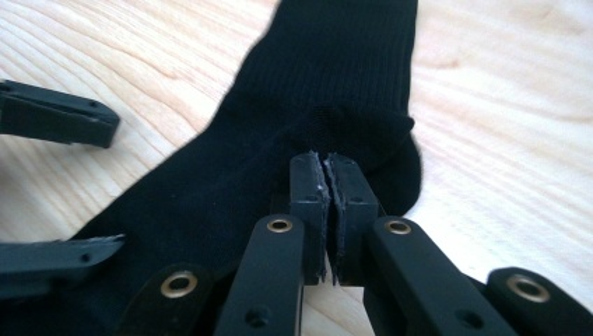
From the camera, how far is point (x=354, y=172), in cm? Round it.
9 cm from the camera.

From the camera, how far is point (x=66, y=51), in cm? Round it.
18 cm from the camera.

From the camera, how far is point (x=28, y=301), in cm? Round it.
9 cm from the camera.

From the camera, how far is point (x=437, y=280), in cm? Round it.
5 cm from the camera.

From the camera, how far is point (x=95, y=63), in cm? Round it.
17 cm from the camera.

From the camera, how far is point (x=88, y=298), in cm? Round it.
9 cm from the camera.

